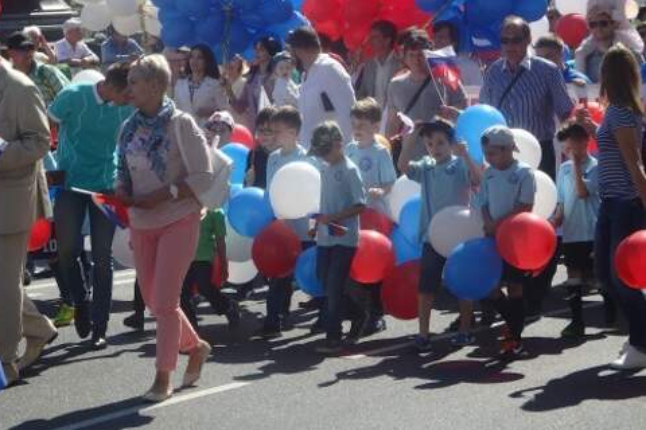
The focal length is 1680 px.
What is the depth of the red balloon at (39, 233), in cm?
1145.3
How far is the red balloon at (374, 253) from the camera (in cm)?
1027.3
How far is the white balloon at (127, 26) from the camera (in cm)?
1704.7
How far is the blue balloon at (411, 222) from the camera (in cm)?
1064.1
